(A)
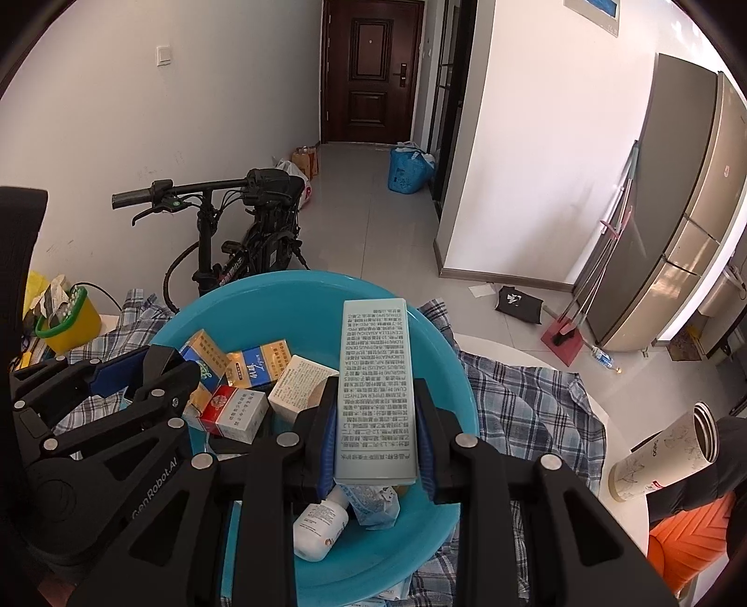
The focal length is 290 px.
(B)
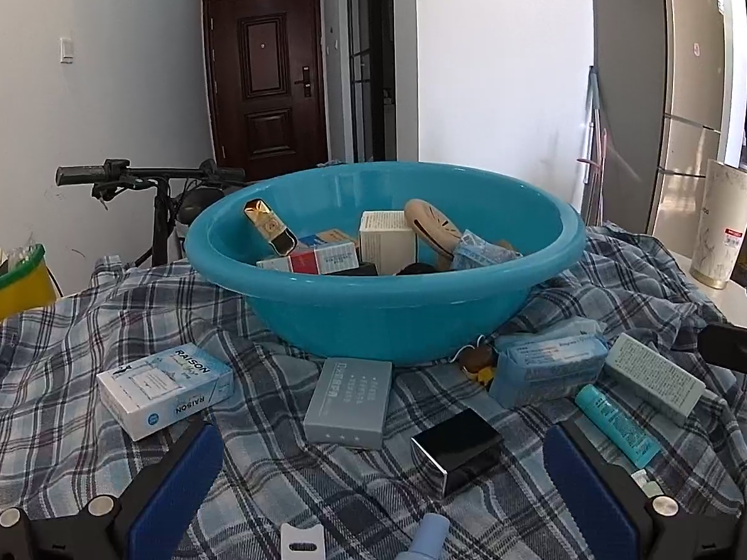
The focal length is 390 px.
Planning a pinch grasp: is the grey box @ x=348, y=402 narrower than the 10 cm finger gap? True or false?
true

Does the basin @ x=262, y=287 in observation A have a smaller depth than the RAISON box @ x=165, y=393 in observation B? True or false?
false

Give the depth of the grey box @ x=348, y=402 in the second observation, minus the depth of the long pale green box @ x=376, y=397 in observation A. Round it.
13 cm

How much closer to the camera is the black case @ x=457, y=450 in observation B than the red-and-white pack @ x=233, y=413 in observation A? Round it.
6 cm

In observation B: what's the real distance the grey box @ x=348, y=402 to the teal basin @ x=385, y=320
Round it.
6 cm

